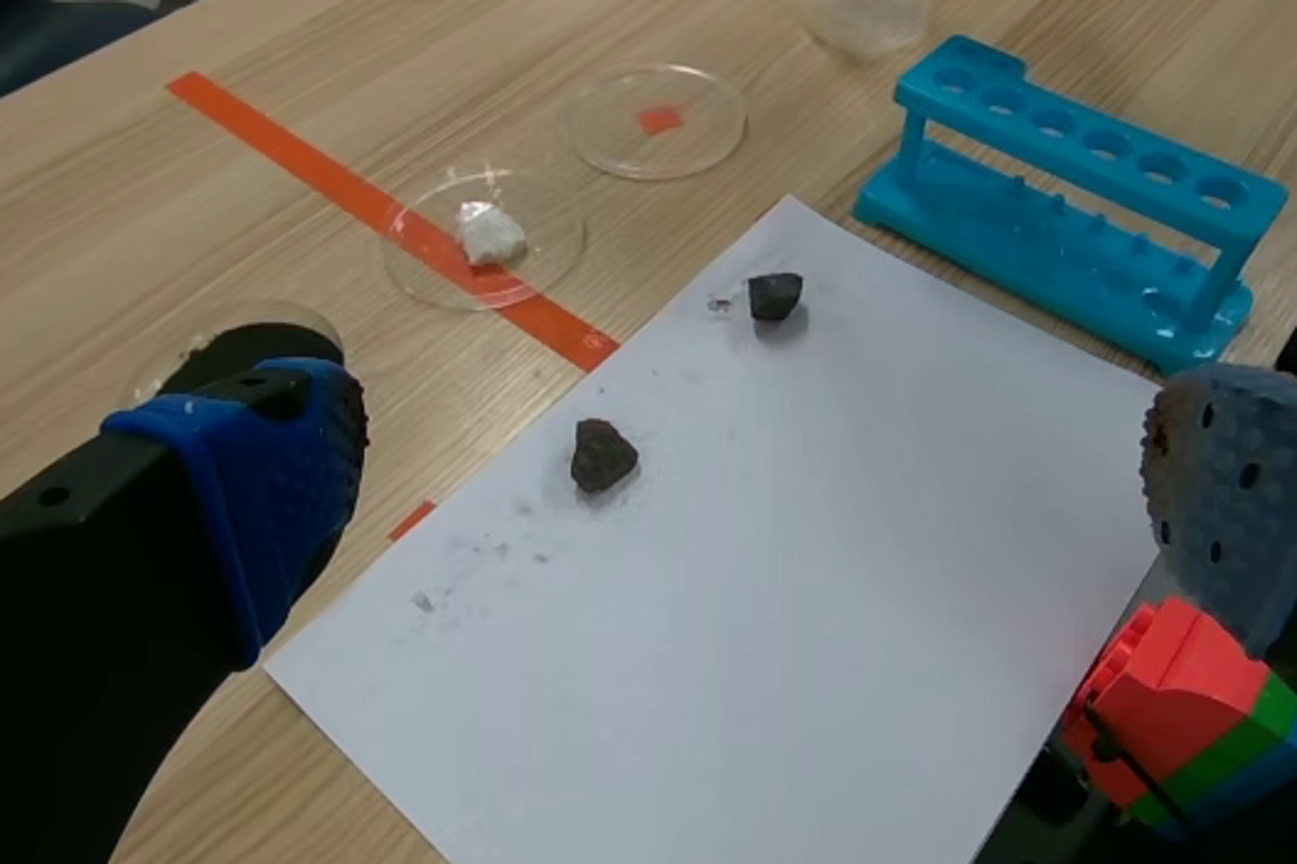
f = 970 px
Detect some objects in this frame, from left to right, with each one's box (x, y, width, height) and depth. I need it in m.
- clear petri dish: [118, 300, 227, 109], 0.410 m
- clear petri dish: [381, 167, 205, 143], 0.440 m
- white chunk: [455, 202, 72, 64], 0.434 m
- clear petri dish: [564, 64, 184, 116], 0.499 m
- black rock: [571, 418, 69, 77], 0.355 m
- black rock: [748, 273, 54, 49], 0.400 m
- blue test tube rack: [856, 37, 431, 337], 0.395 m

